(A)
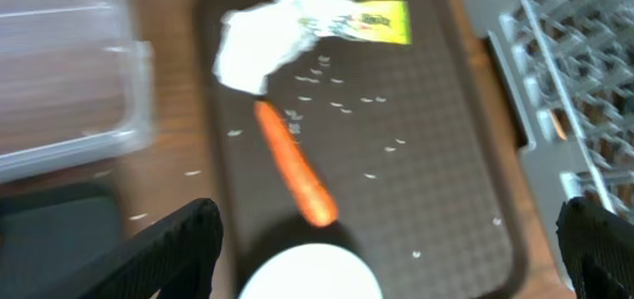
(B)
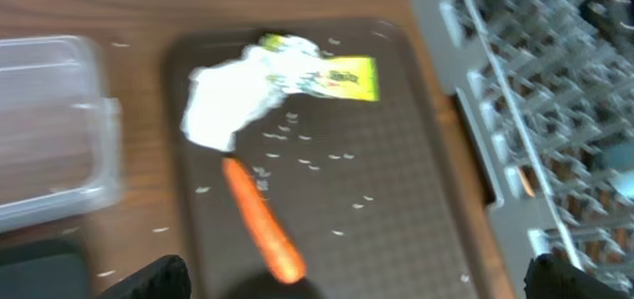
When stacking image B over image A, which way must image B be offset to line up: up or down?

up

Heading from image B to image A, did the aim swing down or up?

down

